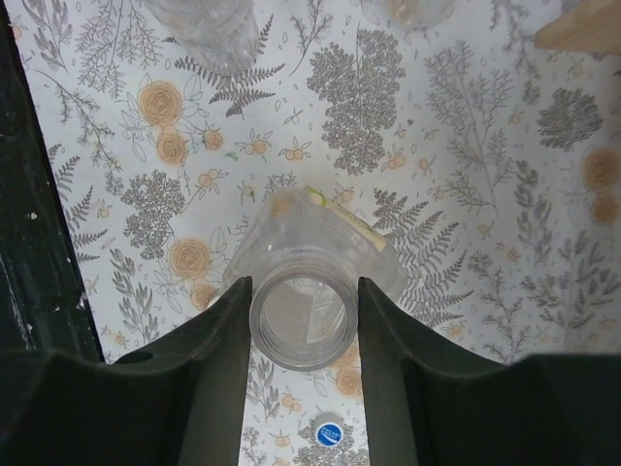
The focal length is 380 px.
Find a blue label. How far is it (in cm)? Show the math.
Pixel: (331, 434)
Opposite edges: (317, 434), (342, 434)
Span in the image = 342 - 317 = 25 px
Real span ≈ 2.5 cm
Depth = focal length * real span / span in the image = 380 * 2.5 / 25 = 38.0 cm
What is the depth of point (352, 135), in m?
0.358
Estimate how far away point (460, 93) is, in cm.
35.5
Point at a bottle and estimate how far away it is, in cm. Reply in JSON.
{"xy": [307, 249], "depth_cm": 15.1}
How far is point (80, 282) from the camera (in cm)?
37.5
